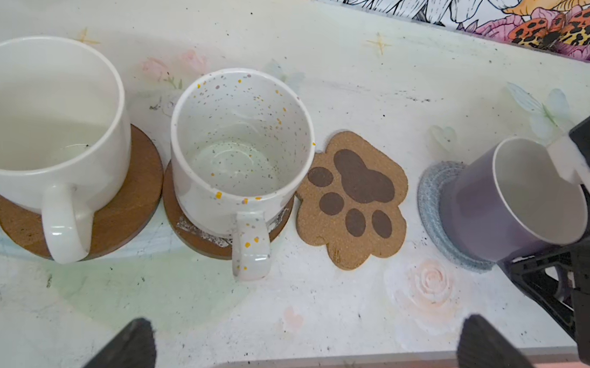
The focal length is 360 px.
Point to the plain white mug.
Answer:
[35, 125]

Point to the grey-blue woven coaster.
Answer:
[432,191]

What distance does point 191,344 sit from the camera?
27.4 cm

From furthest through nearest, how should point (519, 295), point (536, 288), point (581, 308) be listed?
1. point (519, 295)
2. point (536, 288)
3. point (581, 308)

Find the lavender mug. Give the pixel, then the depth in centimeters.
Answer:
(494, 213), 28.7 centimeters

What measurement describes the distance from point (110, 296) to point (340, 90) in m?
0.279

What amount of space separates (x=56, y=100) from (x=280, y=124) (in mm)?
149

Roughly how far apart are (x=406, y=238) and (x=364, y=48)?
222mm

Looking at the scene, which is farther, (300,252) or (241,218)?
(300,252)

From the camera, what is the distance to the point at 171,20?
0.372 m

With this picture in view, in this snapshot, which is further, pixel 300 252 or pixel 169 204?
pixel 300 252

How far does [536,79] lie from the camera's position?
1.642ft

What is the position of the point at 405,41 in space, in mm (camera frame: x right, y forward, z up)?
(147, 458, 179)

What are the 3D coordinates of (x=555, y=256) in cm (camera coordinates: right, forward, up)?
(19.4, 27.1, -4.9)

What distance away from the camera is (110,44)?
344 millimetres

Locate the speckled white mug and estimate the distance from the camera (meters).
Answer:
(241, 151), 0.313 meters

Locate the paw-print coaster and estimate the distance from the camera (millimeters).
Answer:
(351, 196), 344 millimeters

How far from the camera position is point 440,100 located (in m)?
0.432

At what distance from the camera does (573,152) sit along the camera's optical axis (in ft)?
0.802

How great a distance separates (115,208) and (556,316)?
33.6cm

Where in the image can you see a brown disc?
[134,179]

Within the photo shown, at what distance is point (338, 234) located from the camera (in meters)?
0.326

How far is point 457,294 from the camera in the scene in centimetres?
34.1
